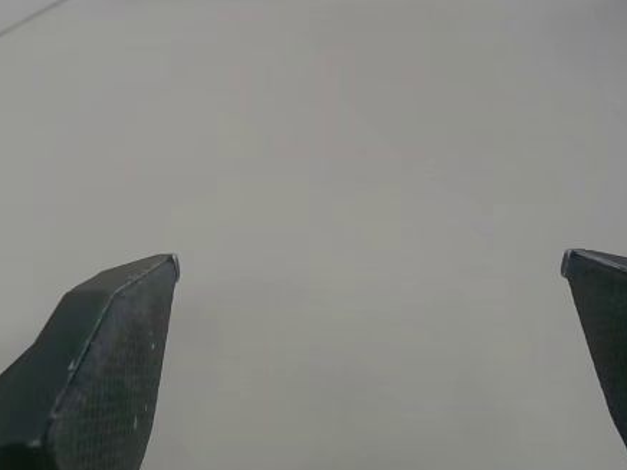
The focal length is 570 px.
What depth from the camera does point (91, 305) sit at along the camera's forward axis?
0.072 metres

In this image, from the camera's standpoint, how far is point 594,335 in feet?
0.304

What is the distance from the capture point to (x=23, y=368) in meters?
0.063

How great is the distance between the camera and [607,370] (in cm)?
8.9

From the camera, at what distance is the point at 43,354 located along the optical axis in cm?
6.4

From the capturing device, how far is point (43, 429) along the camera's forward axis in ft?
0.185

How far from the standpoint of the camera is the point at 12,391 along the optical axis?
0.060 metres

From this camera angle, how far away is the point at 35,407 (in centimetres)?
5.8

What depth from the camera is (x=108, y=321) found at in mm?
71
